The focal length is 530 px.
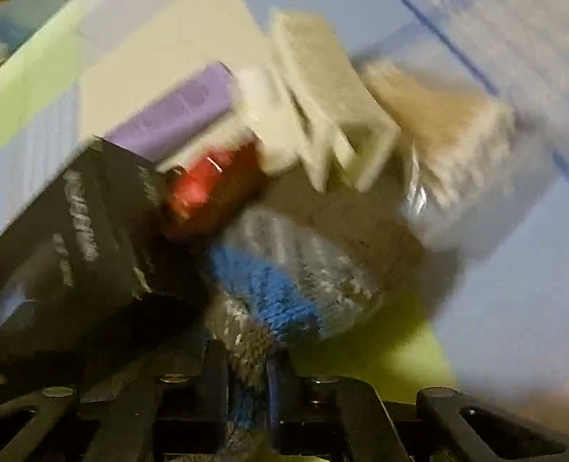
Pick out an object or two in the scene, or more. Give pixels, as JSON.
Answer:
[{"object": "striped knitted cloth", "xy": [282, 277]}]

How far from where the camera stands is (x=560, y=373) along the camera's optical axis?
161 millimetres

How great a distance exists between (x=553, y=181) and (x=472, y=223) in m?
0.038

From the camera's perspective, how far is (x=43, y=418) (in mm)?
75

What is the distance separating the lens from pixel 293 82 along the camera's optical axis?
18.9cm

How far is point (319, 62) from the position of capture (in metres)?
0.194

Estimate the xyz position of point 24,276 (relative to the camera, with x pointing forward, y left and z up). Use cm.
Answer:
(22.8, 12.2, -2.2)

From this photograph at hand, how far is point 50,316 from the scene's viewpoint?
0.211 metres

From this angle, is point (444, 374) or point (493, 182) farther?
point (493, 182)

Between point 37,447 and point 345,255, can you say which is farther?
point 345,255

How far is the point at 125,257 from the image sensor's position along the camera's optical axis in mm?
200

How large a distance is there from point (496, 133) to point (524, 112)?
23 mm

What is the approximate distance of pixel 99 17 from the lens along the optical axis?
0.430m

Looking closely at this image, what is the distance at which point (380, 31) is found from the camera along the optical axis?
267 millimetres

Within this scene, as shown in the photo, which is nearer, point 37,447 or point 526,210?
point 37,447

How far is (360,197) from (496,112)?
84 mm

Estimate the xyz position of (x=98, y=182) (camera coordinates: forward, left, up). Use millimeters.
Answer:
(220, 81, 21)

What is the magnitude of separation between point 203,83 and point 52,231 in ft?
0.435
